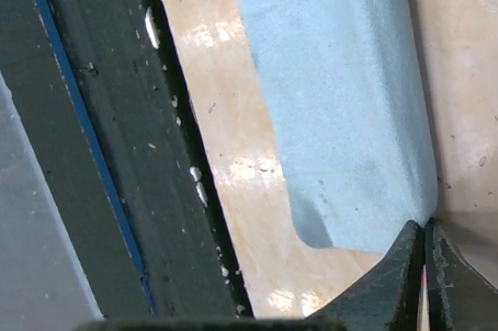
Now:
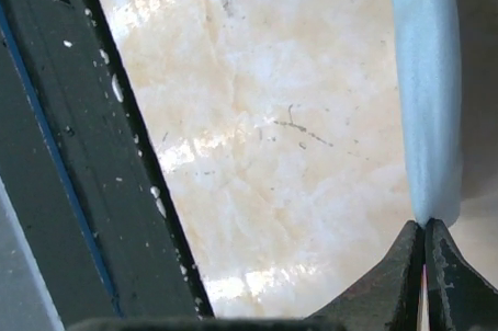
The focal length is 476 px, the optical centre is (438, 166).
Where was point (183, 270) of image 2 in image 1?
[225, 271]
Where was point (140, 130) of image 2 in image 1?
[181, 93]
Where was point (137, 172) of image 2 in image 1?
[174, 143]
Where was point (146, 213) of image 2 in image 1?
[183, 194]
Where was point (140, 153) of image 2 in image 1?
[179, 122]
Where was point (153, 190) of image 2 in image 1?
[192, 170]
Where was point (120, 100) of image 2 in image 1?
[155, 45]
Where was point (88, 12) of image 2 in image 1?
out of view
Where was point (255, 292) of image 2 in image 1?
hidden
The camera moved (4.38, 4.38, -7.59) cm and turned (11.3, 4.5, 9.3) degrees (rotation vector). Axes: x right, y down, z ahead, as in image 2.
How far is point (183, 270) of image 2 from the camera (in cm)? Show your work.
Same point in image 1: (225, 271)
Lens distortion: small
With the camera's turn undone = (225, 271) rotated by (-11.3, -4.5, -9.3) degrees = (191, 423)
Shift in y = 423 − 270 = 153 px
Pixels from centre = 423 − 166 = 257 px
Depth = (focal length × move down − pixels from centre × move ahead) / shift = (476 × 4.38 − 257 × (-7.59)) / 153 = (2084.88 − (-1950.63)) / 153 = 4035.51 / 153 = 26.4 cm
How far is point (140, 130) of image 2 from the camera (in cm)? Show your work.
Same point in image 1: (181, 93)
Lens distortion: small
With the camera's turn undone = (181, 93) rotated by (-11.3, -4.5, -9.3) degrees = (130, 233)
Shift in y = 233 − 130 = 103 px
Pixels from centre = 233 − 166 = 67 px
Depth = (focal length × move down − pixels from centre × move ahead) / shift = (476 × 4.38 − 67 × (-7.59)) / 103 = (2084.88 − (-508.53)) / 103 = 2593.41 / 103 = 25.2 cm
